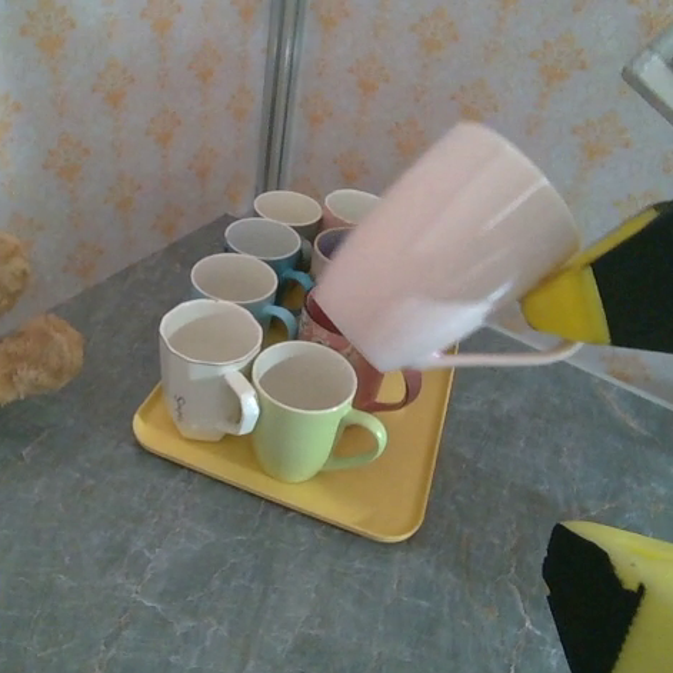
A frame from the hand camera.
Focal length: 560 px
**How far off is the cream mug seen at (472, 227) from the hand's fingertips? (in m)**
0.184m

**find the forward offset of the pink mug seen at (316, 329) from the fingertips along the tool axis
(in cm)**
36.8cm

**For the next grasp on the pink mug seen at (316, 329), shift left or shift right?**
right

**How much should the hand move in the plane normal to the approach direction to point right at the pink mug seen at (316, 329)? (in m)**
right: 0.043m, down: 0.125m

